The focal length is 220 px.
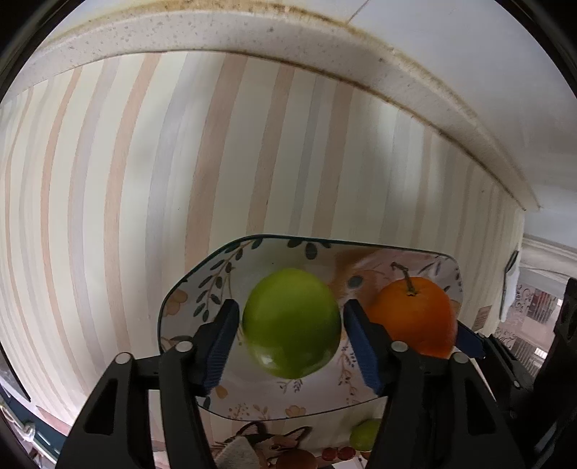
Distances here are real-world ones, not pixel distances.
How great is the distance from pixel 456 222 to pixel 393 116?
0.134 metres

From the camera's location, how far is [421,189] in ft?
0.551

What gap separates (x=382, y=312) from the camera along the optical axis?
4.85 inches

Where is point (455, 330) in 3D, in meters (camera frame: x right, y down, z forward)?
(0.113, 0.058, 0.111)

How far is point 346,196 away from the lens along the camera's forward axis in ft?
0.492

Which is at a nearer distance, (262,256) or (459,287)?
(262,256)

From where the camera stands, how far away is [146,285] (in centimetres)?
12.6

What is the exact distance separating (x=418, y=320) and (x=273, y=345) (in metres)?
0.083

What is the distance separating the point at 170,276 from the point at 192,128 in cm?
9.5

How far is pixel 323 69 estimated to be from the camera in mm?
121

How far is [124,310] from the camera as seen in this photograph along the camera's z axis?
0.405ft

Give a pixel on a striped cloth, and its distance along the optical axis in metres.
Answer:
(144, 180), 0.112 metres

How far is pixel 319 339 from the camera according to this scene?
10.1 centimetres

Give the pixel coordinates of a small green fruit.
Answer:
(364, 435)

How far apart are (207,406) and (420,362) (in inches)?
5.89

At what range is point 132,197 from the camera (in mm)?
112

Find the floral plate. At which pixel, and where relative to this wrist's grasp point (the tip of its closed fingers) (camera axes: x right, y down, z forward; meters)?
(202,289), offset (-0.050, -0.009, -0.012)

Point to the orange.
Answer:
[415,321]

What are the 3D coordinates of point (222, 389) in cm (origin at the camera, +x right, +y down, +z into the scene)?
(-5.2, 11.2, 14.0)

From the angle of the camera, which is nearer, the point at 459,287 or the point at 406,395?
the point at 406,395

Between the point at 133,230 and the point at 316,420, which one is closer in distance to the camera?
the point at 133,230
